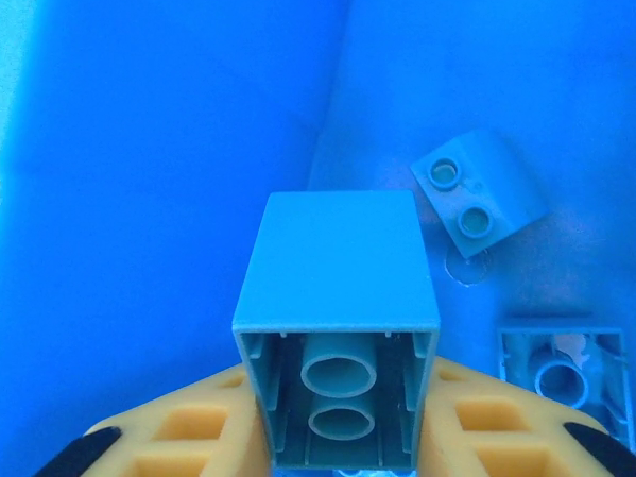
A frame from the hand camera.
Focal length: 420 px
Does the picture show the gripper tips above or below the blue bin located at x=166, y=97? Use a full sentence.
The gripper tips appear below the blue bin located at x=166, y=97 in the picture.

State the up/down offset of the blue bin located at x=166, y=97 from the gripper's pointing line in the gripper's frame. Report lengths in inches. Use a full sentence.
Measured in the wrist cam image, the blue bin's vertical distance from the end effector's aim line is 2.3 in up.

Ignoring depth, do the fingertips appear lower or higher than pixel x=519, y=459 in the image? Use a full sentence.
The fingertips are higher in the image.

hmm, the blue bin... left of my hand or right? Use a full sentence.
Compared with the jaws, the blue bin is off to the left.

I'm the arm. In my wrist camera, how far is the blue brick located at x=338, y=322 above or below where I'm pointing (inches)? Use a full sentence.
To bring the jaws onto the blue brick located at x=338, y=322 vertically in the wrist view, the gripper should travel 1.3 in up.

